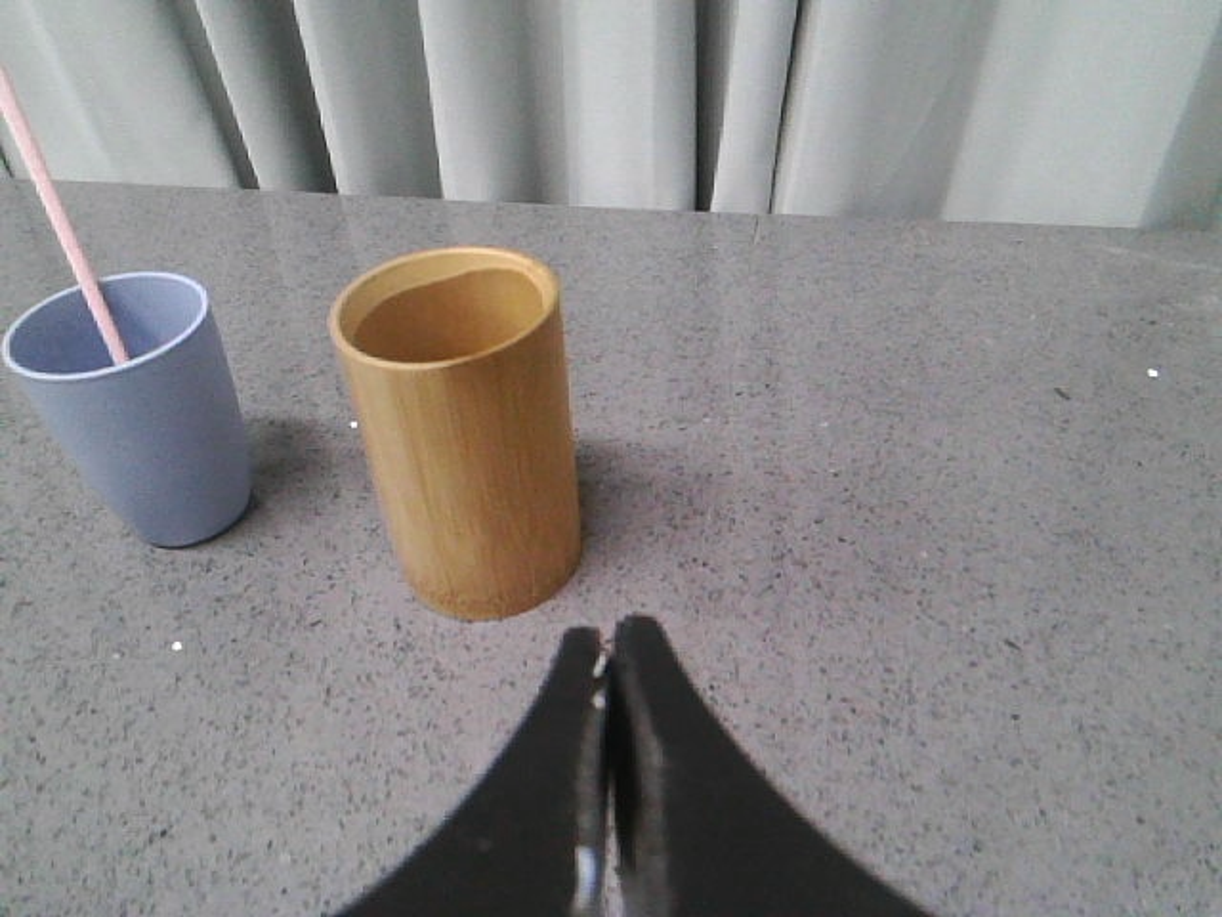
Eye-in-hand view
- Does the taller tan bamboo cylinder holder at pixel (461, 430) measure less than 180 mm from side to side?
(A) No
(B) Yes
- B
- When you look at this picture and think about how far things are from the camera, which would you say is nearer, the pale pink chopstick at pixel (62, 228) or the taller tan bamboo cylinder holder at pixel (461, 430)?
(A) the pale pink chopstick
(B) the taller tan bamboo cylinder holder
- B
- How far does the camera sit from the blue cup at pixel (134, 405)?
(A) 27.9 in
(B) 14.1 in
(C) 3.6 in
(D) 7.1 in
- B
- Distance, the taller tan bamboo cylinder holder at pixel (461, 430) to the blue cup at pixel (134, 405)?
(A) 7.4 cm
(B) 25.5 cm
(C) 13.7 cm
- C
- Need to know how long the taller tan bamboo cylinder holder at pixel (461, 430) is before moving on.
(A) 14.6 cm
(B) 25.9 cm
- A
